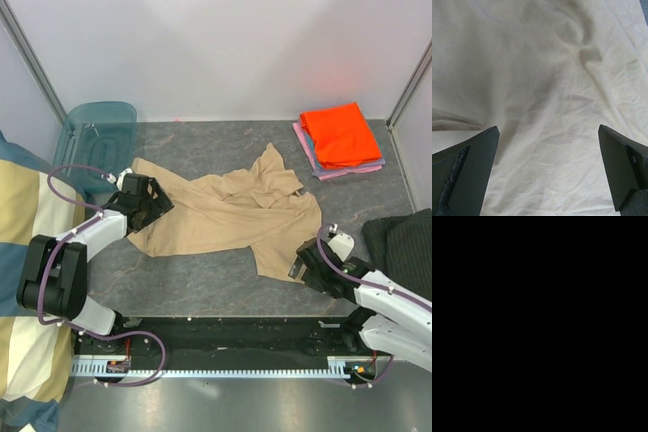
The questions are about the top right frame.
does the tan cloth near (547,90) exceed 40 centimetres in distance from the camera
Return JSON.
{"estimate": false}

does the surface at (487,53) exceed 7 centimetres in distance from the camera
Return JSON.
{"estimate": true}

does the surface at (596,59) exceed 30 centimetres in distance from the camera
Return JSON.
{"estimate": false}

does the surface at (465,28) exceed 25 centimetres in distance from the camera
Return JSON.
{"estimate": false}

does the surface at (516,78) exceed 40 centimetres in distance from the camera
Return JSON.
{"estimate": false}

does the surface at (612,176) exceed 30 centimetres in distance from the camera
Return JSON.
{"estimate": false}

